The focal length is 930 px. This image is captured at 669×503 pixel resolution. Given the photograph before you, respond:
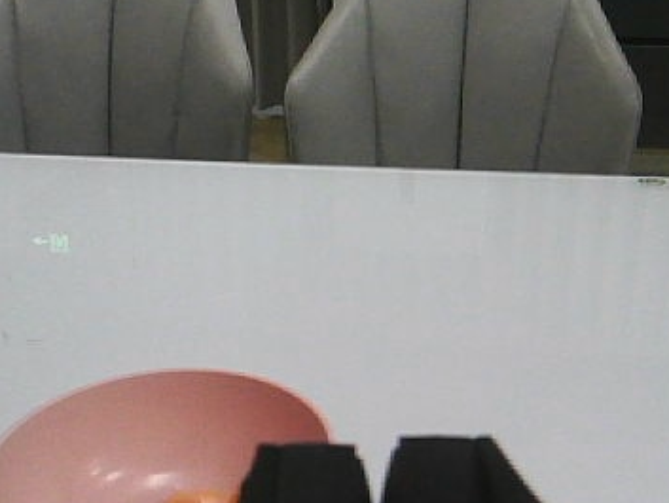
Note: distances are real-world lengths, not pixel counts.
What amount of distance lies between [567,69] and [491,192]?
0.483m

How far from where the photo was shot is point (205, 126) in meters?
1.346

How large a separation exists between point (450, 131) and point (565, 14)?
0.226 m

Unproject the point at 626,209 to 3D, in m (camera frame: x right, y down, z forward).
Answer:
(0.255, -0.036, 0.812)

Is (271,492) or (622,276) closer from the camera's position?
(271,492)

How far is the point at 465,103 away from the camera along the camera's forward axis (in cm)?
134.8

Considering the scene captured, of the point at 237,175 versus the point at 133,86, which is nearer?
the point at 237,175

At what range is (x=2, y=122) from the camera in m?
1.408

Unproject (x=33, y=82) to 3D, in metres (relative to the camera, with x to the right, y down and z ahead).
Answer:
(-0.454, -0.254, 1.425)

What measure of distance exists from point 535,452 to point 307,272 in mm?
261

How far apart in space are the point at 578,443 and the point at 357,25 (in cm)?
93.9

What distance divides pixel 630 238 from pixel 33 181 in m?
0.537

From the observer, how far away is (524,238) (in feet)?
2.457

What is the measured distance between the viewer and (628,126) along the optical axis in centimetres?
120.1

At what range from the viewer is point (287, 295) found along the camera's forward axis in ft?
2.123

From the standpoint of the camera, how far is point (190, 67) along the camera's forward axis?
136.5 centimetres

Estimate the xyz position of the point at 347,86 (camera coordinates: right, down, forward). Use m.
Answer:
(0.019, -0.230, 1.302)

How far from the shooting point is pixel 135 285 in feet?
2.163

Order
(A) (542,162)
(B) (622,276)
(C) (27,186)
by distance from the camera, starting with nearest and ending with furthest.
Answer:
(B) (622,276) → (C) (27,186) → (A) (542,162)

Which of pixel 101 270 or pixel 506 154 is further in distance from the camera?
pixel 506 154

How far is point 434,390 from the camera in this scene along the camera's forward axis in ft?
1.732

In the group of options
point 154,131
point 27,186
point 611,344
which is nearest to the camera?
point 611,344

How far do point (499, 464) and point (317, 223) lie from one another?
67.3 centimetres
